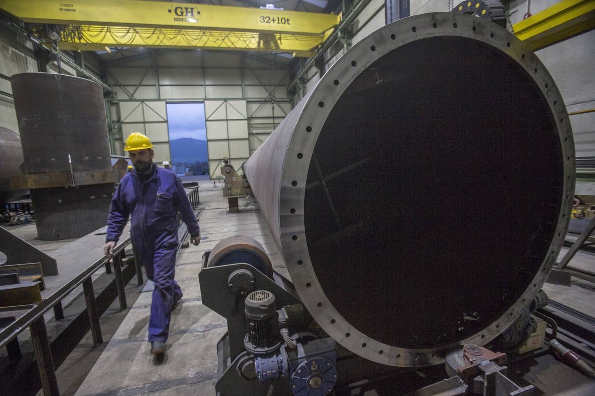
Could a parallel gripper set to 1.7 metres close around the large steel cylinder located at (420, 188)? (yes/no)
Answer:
No
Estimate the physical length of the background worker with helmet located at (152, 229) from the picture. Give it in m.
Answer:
Measured end to end, the background worker with helmet located at (152, 229) is approximately 2.03 metres.
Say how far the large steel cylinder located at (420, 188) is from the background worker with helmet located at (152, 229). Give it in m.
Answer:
The straight-line distance between the large steel cylinder located at (420, 188) and the background worker with helmet located at (152, 229) is 2.34 metres.
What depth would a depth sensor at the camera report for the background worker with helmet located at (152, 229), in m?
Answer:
From the viewpoint of this photo, the background worker with helmet located at (152, 229) is 2.95 metres away.
